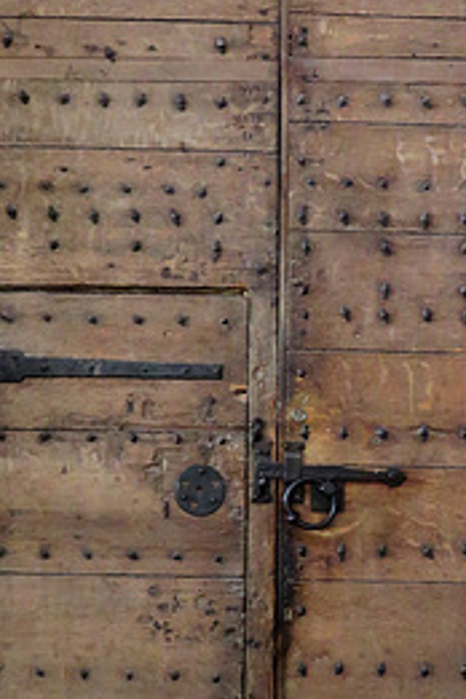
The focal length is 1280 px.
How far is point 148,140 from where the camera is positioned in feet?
8.66

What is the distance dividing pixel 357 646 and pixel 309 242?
83 cm

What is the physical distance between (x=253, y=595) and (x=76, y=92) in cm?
109

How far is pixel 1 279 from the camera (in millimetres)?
2629

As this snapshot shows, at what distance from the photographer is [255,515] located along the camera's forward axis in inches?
102

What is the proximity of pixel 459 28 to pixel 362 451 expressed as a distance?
891mm

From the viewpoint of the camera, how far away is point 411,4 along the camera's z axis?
105 inches

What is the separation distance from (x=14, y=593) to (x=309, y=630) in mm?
602

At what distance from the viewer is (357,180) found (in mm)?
2631

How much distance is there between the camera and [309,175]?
8.64 feet

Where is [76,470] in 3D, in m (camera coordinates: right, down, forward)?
(-0.32, 0.25, 2.61)

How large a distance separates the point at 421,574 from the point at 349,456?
11.0 inches

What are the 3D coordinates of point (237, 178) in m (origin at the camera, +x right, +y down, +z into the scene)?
(0.01, -0.35, 2.63)

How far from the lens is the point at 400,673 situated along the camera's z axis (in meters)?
2.56

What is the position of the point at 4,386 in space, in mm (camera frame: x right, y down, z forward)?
(-466, 77, 2624)

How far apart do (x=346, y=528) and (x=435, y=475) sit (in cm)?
21

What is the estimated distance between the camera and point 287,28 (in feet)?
8.71

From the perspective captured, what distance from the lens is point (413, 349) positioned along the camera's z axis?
103 inches
